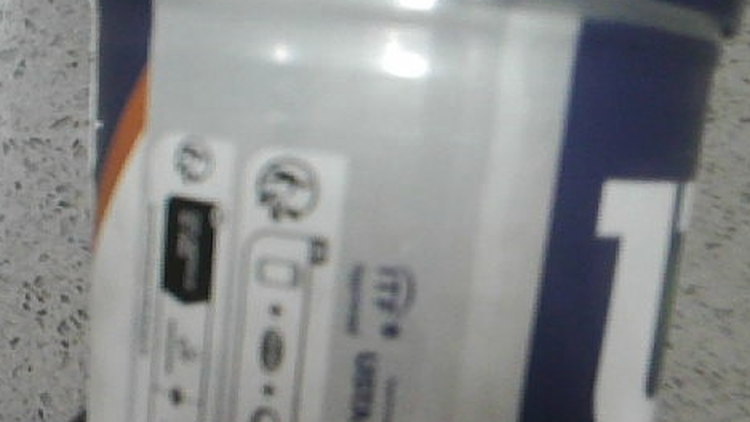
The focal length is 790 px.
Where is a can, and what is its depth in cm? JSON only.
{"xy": [363, 245], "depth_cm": 7.1}
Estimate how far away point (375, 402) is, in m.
0.073
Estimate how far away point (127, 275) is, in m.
0.078
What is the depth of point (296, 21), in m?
0.068
